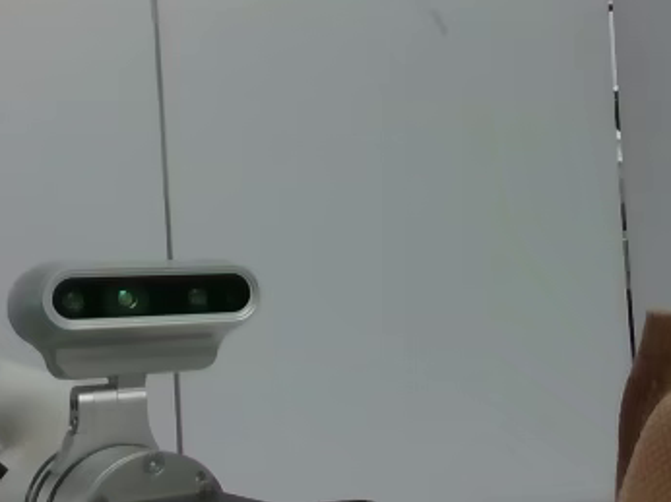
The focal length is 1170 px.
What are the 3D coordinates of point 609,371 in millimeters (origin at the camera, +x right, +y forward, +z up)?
(244, 1042, -107)

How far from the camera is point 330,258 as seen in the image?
0.956 meters

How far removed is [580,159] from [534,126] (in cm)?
5.4

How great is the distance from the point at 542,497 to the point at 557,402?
0.272 ft

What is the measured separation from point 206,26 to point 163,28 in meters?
0.033

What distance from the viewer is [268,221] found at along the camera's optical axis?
93.8cm

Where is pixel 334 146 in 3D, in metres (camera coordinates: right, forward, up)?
(-0.001, 0.953, 0.085)

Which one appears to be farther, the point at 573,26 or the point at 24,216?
the point at 573,26

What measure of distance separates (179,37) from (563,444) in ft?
1.572

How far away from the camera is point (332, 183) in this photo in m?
0.953

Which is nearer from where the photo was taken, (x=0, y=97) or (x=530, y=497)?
(x=0, y=97)

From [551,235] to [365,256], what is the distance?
0.174 meters

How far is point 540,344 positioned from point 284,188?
26.7 centimetres

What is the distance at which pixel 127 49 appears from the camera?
896 mm

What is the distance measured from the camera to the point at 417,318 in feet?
3.227

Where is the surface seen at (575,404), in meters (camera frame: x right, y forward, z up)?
(0.210, 1.033, -0.135)

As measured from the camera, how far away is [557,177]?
1.019 m

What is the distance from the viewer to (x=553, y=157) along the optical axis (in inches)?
40.02

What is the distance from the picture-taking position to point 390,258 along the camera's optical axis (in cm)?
97.2

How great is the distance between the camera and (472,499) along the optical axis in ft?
3.302
